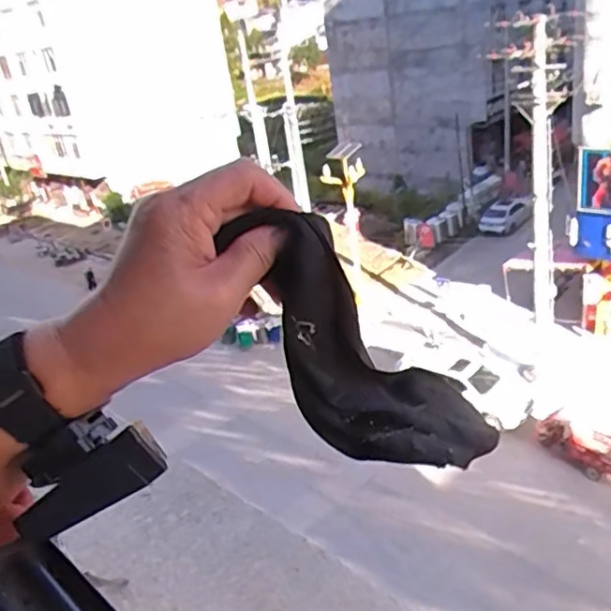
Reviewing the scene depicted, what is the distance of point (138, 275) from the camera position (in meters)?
0.281

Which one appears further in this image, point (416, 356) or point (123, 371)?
point (416, 356)

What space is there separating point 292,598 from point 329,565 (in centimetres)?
3.5

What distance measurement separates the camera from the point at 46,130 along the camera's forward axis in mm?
255

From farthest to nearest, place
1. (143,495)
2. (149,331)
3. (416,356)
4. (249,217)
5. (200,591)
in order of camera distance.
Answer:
1. (143,495)
2. (200,591)
3. (416,356)
4. (249,217)
5. (149,331)

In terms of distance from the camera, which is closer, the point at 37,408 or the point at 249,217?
the point at 37,408

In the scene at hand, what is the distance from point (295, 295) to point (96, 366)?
0.108 m

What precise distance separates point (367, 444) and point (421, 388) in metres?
0.055

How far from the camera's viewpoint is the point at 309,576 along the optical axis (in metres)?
0.444

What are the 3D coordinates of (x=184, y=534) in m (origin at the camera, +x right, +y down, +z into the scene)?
(-0.092, 0.175, 0.490)

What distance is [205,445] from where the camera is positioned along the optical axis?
1.743ft

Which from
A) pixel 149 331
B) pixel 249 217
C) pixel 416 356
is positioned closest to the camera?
pixel 149 331

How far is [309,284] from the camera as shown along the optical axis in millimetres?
337

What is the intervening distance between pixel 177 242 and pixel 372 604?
0.898 ft

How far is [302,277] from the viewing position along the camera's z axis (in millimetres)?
337

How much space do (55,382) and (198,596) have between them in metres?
0.223

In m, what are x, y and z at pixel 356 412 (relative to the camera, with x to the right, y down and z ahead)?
(0.028, 0.058, 0.348)

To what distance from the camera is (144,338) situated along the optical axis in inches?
11.13

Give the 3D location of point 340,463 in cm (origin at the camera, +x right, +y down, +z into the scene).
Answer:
(3.0, 13.3, 54.0)

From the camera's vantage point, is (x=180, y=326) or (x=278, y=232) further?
(x=278, y=232)

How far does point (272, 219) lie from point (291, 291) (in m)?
0.040

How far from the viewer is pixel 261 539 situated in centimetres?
47.9

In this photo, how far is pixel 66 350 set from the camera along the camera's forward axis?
28.1 cm
